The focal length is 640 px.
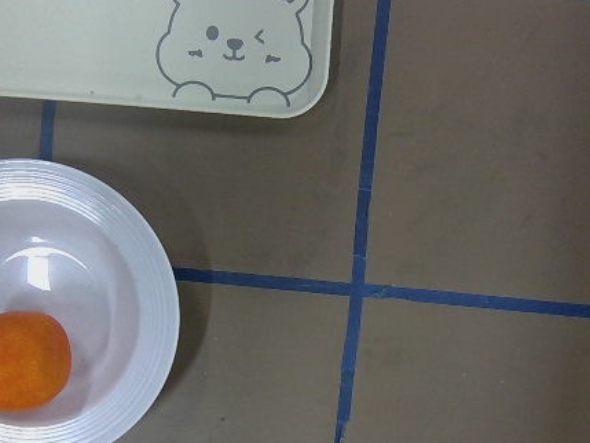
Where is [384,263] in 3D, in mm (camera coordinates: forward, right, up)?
(485, 68, -32)

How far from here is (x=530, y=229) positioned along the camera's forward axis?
482 millimetres

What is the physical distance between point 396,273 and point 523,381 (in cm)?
12.8

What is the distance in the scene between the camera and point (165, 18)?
0.488 meters

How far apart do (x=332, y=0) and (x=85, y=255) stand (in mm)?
263

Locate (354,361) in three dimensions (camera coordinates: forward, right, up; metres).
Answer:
(0.485, 0.045, -0.107)

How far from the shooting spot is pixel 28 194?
0.466 metres

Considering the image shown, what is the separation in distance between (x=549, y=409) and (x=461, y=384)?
7.0cm

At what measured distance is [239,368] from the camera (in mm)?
488

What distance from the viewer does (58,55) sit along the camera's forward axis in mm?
490

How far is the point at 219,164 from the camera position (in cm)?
48.9

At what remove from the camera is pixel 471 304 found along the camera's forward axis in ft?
1.583

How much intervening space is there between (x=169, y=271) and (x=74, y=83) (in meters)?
0.161

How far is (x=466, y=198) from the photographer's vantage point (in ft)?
1.585

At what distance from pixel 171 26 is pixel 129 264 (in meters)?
0.180

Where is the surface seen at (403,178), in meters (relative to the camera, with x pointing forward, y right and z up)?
(0.485, 0.082, 0.033)

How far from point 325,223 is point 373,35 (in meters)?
0.145

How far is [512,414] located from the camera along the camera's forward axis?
0.481 metres
